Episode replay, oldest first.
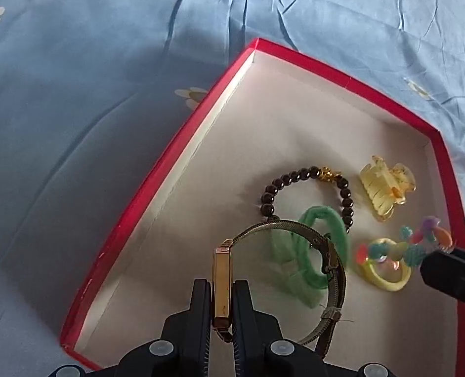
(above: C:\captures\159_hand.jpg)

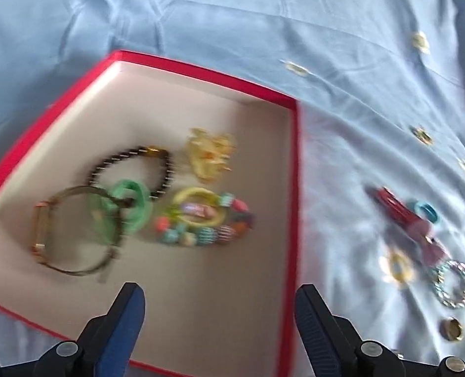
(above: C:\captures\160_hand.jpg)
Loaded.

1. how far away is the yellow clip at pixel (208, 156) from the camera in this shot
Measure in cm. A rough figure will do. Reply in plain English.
I'd say 23 centimeters.
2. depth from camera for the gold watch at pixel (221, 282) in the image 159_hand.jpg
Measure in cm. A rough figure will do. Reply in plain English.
11 centimeters.
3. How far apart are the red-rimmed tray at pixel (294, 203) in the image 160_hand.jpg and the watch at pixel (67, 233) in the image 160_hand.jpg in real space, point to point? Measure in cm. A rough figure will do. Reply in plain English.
Best guess: 16 centimeters.
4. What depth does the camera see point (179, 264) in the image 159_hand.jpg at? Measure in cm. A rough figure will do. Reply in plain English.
Point (179, 264) in the image 159_hand.jpg sits about 14 centimeters away.
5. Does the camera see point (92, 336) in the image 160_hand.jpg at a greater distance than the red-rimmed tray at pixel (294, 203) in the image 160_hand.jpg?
Nope
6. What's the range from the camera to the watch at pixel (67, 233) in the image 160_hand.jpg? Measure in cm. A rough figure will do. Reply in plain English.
It's roughly 18 centimeters from the lens.
